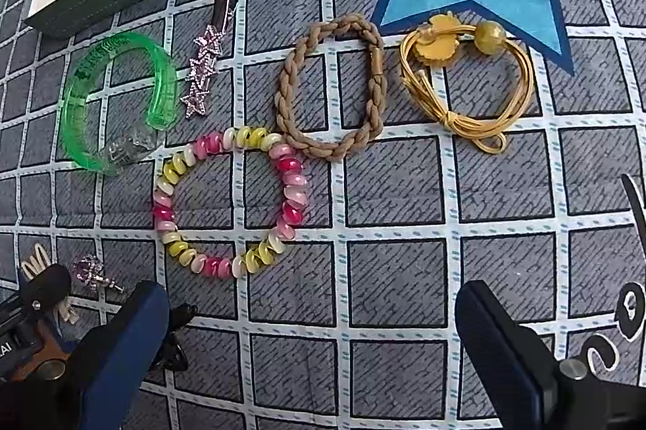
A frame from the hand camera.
Q: If my eyes are on the star hair clip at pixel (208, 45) and I'm where the camera is, should I glance right or left to spot the brown scrunchie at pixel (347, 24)?
A: right
Q: If a plate must go to the right of both the brown scrunchie and the star hair clip in the image, which one must it go beside, the brown scrunchie or the star hair clip?
A: the brown scrunchie
